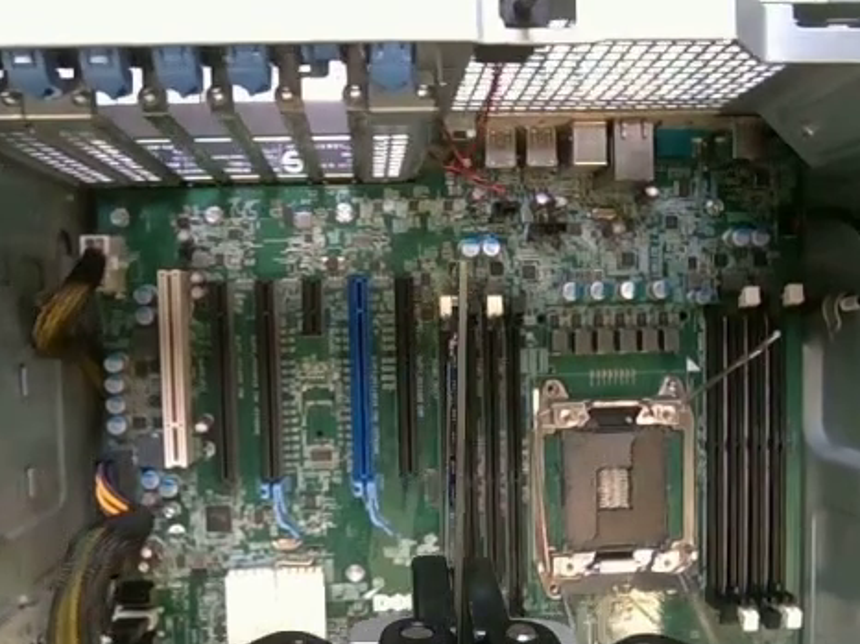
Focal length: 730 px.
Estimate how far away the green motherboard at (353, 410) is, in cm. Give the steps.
Actual size: about 31.7 cm
Endpoints: (109, 415), (795, 403)
Size in the image = sqrt((795 - 109)^2 + (415 - 403)^2) = 686 px
Distance = focal length * actual size / size in the image = 730 * 31.7 / 686 = 33.7 cm
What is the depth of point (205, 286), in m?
0.321
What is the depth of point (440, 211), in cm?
33.0
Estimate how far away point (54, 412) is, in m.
0.293
